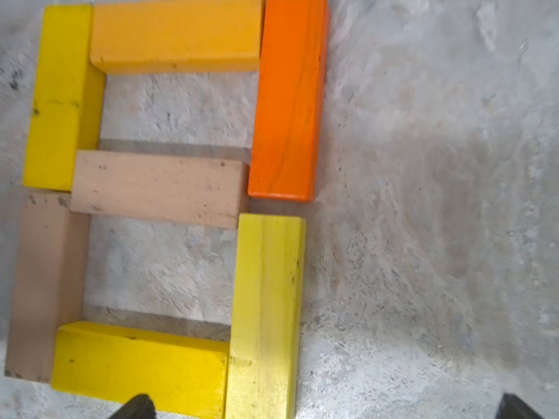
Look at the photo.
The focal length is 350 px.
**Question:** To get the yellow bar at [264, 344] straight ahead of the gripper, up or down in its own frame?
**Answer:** down

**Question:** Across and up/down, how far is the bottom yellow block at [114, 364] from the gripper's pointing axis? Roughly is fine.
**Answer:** 0.10 metres left; 0.05 metres down

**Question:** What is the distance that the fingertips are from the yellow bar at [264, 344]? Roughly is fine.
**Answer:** about 0.07 metres

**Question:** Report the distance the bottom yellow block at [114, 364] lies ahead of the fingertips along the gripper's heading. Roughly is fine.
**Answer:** about 0.06 metres

